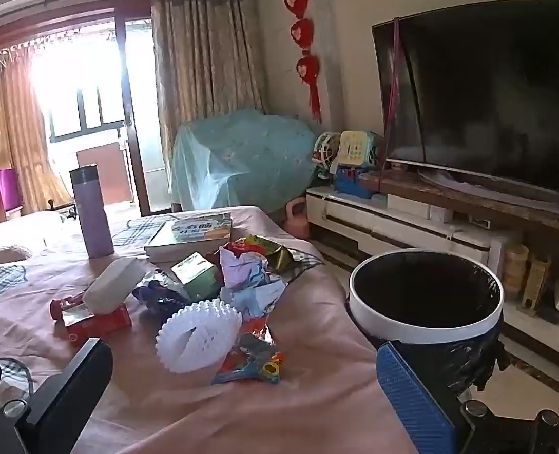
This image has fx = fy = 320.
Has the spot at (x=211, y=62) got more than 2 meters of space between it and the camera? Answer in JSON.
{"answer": true}
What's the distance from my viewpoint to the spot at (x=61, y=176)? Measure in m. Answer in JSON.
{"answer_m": 3.16}
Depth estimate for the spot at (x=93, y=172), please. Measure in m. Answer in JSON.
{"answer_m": 0.56}
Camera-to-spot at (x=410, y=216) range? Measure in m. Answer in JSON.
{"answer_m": 1.26}
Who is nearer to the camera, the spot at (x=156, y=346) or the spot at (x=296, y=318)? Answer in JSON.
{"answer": "spot at (x=156, y=346)"}
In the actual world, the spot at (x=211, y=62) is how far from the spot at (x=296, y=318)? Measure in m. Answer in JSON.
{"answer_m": 2.62}
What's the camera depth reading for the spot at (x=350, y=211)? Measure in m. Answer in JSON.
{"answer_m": 1.56}
